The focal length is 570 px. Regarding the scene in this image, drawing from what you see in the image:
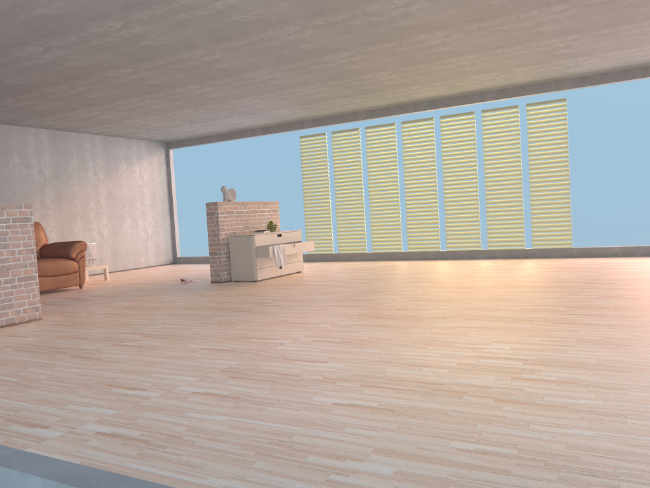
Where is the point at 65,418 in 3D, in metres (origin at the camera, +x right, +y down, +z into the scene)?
(-1.10, 0.74, 2.42)

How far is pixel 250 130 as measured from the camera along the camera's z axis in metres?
10.6

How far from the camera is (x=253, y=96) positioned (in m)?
7.80

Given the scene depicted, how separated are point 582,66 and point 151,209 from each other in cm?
794

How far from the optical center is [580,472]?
167 cm

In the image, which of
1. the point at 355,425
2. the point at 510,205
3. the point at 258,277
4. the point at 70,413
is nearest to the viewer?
the point at 355,425

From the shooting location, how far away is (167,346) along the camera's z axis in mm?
3751

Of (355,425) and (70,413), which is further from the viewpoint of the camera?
(70,413)

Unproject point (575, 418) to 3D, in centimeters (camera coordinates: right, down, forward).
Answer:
(91, 63, 208)

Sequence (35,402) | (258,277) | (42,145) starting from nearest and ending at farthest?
(35,402) → (258,277) → (42,145)

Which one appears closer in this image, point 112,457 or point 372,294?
point 112,457

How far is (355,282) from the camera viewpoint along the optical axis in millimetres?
6620

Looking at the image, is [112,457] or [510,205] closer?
[112,457]

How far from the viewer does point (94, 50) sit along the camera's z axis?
539 cm

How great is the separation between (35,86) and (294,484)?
6.38 metres

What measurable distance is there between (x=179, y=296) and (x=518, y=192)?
5.05 m

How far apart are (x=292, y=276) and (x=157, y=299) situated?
6.86 feet

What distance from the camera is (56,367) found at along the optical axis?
3357 mm

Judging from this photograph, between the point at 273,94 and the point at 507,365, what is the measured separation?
583cm

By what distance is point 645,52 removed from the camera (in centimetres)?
671

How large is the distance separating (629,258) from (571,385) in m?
5.86

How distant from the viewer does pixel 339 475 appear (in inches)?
68.4

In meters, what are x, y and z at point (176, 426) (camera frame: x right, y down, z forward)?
(-0.58, 0.71, 2.24)
